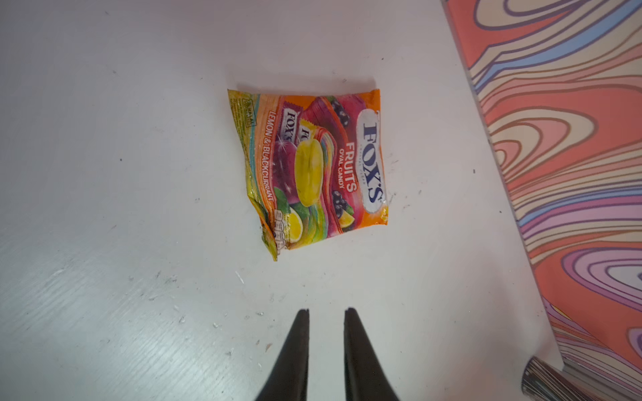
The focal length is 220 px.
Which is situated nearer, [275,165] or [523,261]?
[275,165]

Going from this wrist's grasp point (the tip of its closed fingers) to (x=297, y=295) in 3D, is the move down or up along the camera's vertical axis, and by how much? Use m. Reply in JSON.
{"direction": "down", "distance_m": 0.043}

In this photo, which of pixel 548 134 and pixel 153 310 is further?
pixel 548 134

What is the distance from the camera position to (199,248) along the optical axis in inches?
7.25

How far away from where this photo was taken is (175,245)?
176 mm

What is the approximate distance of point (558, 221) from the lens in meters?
0.41

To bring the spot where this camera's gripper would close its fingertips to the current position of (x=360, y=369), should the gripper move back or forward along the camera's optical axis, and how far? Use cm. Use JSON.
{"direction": "back", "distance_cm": 3.4}

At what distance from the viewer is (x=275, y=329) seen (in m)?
0.22

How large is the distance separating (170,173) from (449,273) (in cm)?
37.5

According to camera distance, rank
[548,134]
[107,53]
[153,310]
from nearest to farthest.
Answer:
[107,53] → [153,310] → [548,134]

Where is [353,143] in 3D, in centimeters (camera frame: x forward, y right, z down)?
(21.3, 2.9, -4.7)

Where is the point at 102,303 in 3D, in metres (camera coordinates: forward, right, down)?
(0.159, -0.157, 0.071)

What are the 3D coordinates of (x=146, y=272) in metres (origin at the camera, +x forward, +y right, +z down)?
(0.170, -0.133, 0.053)

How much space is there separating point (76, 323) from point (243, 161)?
15.5 cm

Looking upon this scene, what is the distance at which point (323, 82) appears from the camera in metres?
0.22

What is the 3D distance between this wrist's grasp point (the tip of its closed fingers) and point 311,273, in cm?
14.3

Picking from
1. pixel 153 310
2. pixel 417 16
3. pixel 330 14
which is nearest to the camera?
pixel 153 310

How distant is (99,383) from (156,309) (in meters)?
0.06

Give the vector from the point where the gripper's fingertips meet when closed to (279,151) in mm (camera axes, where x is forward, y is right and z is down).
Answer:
(81, -34, -84)

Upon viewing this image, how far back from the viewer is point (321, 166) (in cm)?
19.4

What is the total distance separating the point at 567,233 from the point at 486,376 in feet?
0.97

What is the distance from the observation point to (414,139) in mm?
285

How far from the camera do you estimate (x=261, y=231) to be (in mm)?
201

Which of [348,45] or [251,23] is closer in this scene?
[251,23]

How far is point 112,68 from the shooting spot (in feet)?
0.49

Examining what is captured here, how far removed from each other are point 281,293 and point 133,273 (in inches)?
4.67

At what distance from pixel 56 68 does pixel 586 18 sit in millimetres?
476
